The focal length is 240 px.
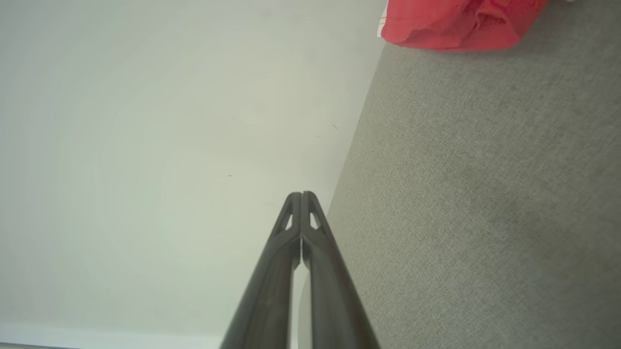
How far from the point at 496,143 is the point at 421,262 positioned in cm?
11.4

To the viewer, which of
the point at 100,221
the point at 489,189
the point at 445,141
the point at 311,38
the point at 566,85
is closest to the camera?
the point at 566,85

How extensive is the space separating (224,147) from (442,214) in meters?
0.449

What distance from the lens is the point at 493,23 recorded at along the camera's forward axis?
141mm

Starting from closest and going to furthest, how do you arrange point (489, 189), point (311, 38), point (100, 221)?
1. point (489, 189)
2. point (311, 38)
3. point (100, 221)

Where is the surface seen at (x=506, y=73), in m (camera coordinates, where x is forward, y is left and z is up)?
(0.159, -0.135, 0.083)

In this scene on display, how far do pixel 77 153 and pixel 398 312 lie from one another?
2.110ft

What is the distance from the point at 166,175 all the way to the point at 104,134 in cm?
13.5

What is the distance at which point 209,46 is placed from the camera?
423mm

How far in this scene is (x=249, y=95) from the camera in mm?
472

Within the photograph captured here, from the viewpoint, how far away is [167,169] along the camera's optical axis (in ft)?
1.681

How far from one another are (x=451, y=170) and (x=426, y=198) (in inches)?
1.38

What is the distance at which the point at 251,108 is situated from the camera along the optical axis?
19.04 inches

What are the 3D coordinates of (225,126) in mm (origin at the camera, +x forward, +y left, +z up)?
(491, 180, 138)

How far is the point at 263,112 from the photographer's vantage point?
49.1cm

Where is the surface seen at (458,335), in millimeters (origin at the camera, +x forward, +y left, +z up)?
(166, -106, -103)

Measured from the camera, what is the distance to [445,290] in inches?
7.19

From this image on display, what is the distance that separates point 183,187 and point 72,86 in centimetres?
26.8

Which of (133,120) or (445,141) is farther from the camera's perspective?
(133,120)

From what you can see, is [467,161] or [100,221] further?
[100,221]

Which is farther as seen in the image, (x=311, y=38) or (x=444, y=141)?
(x=311, y=38)

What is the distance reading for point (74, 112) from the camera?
16.91 inches

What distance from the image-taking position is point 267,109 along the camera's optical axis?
19.27 inches
